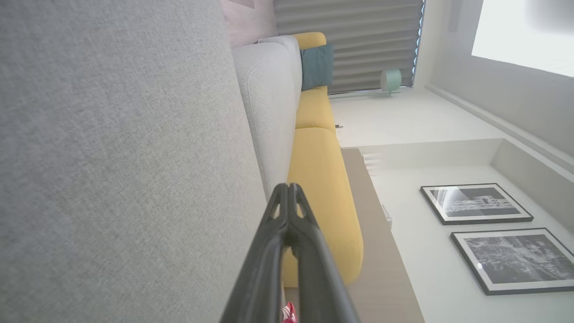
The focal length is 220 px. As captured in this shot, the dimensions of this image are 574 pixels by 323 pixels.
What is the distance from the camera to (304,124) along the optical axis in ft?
5.968

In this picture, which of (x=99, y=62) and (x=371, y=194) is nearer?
(x=99, y=62)

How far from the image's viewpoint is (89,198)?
4.83 inches

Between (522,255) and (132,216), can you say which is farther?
(522,255)

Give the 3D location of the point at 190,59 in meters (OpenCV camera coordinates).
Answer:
(-0.101, -0.118, 0.227)

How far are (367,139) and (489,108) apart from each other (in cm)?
146.9

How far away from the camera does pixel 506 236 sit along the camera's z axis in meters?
1.395

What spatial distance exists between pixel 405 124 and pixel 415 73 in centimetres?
155.3

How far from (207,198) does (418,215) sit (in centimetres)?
184.7

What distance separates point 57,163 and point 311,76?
2816 millimetres

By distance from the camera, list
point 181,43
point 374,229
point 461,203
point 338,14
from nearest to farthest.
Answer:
point 181,43 < point 374,229 < point 461,203 < point 338,14

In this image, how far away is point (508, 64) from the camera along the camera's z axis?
79.89 inches

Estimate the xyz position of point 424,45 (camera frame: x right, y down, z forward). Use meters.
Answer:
(2.012, -1.833, 3.110)

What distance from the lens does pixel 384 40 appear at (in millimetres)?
3178

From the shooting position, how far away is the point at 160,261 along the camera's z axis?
17.3cm

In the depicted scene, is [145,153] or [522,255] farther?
[522,255]

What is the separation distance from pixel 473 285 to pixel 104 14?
5.740 feet

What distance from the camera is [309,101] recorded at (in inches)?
92.38

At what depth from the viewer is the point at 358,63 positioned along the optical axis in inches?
133.73

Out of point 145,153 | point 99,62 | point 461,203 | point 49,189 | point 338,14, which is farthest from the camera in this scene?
point 338,14

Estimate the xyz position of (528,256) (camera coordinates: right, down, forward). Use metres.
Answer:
(1.485, 0.525, 1.255)

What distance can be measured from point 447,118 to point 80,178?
3.058 m

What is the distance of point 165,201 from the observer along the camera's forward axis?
0.180 m
